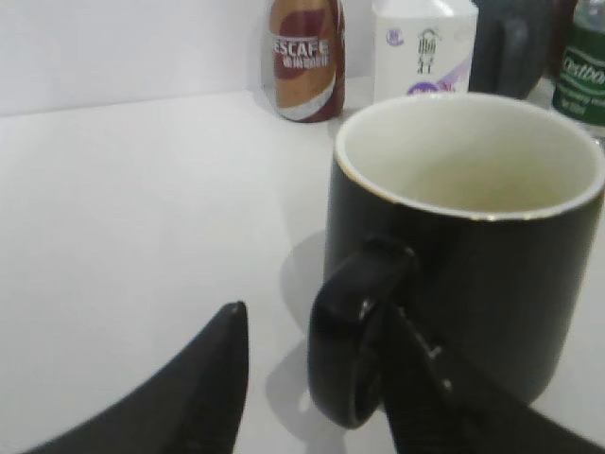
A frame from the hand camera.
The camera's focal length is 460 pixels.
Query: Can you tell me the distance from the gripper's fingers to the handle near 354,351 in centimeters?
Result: 1.4
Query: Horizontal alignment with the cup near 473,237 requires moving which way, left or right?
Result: right
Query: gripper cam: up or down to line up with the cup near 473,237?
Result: up
